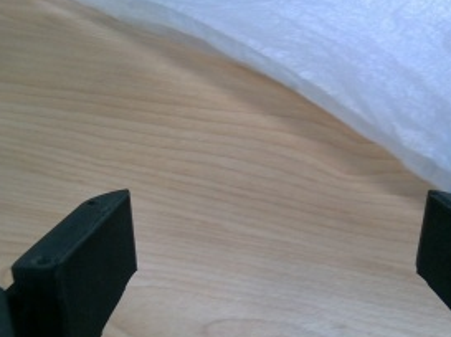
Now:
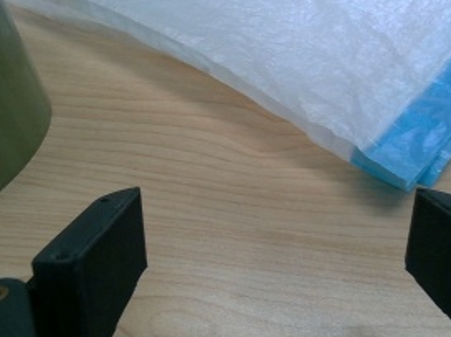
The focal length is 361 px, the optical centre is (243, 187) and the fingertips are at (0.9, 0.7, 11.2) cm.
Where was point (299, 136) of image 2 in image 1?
[389, 160]
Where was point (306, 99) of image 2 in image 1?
[400, 124]
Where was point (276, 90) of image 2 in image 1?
[369, 112]
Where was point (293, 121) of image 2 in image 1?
[387, 146]
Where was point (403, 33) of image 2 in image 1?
out of view
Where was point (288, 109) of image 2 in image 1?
[383, 134]
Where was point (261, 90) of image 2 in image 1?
[354, 111]
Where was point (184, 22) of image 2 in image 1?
[266, 33]
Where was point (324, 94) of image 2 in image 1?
[418, 120]
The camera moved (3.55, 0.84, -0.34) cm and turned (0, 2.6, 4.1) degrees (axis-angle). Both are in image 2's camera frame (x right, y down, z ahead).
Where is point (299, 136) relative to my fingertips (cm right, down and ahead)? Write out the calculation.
In image 1: (389, 160)
Lens distortion: small
With the camera's turn undone = (389, 160) rotated by (0, -2.6, -4.1) degrees = (368, 151)
Disparity in x = 368 - 299 = 69 px
Pixels from centre = 368 - 243 = 125 px
Depth = (focal length × move right - pixels from centre × move ahead) / disparity = (361 × 3.55 - 125 × (-0.34)) / 69 = (1281.55 - (-42.5)) / 69 = 1324.05 / 69 = 19.2 cm
Right of the camera = (x - centre x) × depth / focal length = (299 - 243) × 19.2 / 361 = 3.0 cm
Down from the camera = (y - centre y) × depth / focal length = (136 - 187) × 19.2 / 361 = -2.7 cm
Offset = (right, down, depth) - fingertips = (3.0, -2.7, 19.2) - (0.9, 0.7, 11.2) = (2.1, -3.4, 8.0) cm
Between the fingers? no
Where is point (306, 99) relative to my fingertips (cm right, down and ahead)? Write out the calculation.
In image 1: (400, 124)
Lens distortion: small
With the camera's turn undone = (400, 124) rotated by (0, -2.6, -4.1) degrees = (376, 115)
Disparity in x = 376 - 306 = 70 px
Pixels from centre = 376 - 243 = 133 px
Depth = (focal length × move right - pixels from centre × move ahead) / disparity = (361 × 3.55 - 133 × (-0.34)) / 70 = (1281.55 - (-45.22)) / 70 = 1326.77 / 70 = 19.0 cm
Right of the camera = (x - centre x) × depth / focal length = (306 - 243) × 19.0 / 361 = 3.3 cm
Down from the camera = (y - centre y) × depth / focal length = (99 - 187) × 19.0 / 361 = -4.6 cm
Offset = (right, down, depth) - fingertips = (3.3, -4.6, 19.0) - (0.9, 0.7, 11.2) = (2.4, -5.3, 7.8) cm
Between the fingers? no
